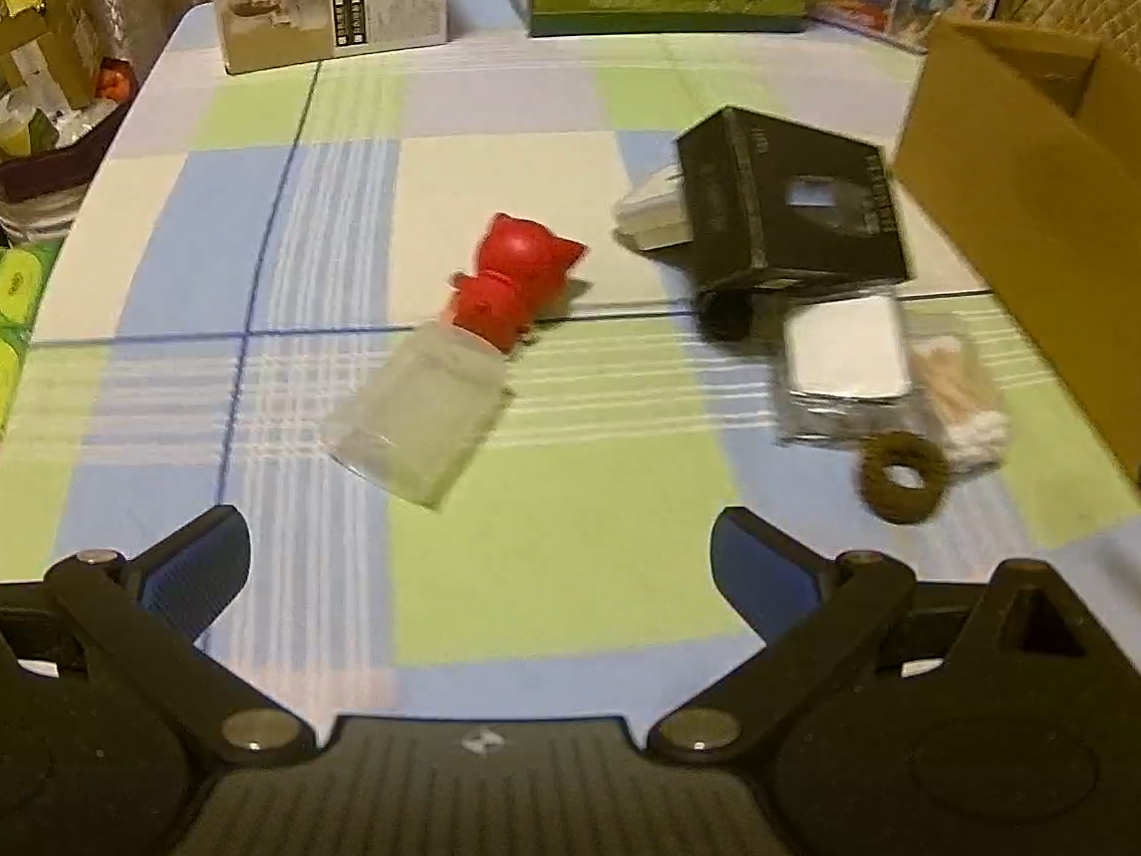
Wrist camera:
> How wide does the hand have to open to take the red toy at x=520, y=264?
1.6 inches.
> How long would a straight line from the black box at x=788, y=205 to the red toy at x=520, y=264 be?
5.0 inches.
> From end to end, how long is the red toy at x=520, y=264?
2.4 inches.
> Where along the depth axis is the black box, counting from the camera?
12.4 inches.
